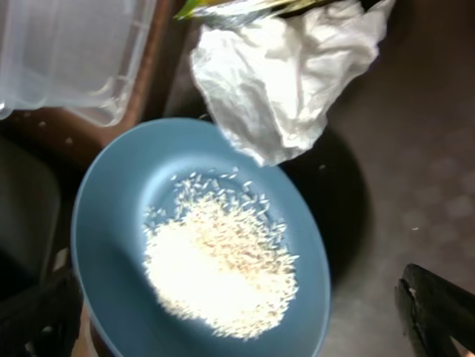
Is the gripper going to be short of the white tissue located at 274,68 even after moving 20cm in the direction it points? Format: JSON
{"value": false}
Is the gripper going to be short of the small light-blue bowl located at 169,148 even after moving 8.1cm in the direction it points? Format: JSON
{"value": true}
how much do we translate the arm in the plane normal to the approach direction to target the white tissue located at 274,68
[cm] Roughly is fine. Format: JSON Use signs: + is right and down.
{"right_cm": 2, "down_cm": -5}
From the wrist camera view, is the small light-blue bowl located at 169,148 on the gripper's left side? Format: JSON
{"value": true}
